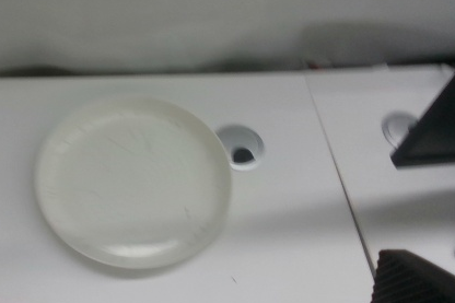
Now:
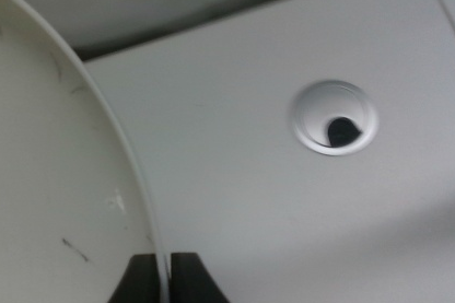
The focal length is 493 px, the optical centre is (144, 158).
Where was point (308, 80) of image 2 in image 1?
[229, 123]
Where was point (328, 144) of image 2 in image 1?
[235, 162]
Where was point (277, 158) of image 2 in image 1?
[203, 162]
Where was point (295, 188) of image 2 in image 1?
[212, 183]
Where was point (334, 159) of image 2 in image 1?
[237, 171]
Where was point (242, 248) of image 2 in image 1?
[171, 213]
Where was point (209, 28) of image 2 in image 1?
[171, 77]
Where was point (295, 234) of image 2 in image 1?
[207, 210]
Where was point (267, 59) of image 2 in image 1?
[205, 104]
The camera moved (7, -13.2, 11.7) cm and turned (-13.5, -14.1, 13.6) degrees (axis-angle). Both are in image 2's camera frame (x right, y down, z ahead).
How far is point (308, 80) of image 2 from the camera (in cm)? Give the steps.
In image 1: (229, 123)
Lens distortion: small
With the camera's turn undone = (229, 123) rotated by (13.5, 14.1, -13.6) degrees = (343, -43)
Shift in y = -43 − 80 = -123 px
Pixels from centre = -43 − 158 = -201 px
Depth = (focal length × move down − pixels from centre × move ahead) ÷ shift = (493 × (-13.2) − (-201) × 11.7) ÷ (-123) = (-6507.6 − (-2351.7)) ÷ (-123) = -4155.9 ÷ (-123) = 33.8 cm
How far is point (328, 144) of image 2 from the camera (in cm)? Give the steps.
In image 1: (235, 162)
Lens distortion: small
With the camera's turn undone = (235, 162) rotated by (13.5, 14.1, -13.6) degrees = (357, 0)
Shift in y = 0 − 144 = -144 px
Pixels from centre = 0 − 158 = -158 px
Depth = (focal length × move down − pixels from centre × move ahead) ÷ shift = (493 × (-13.2) − (-158) × 11.7) ÷ (-144) = (-6507.6 − (-1848.6)) ÷ (-144) = -4659 ÷ (-144) = 32.4 cm
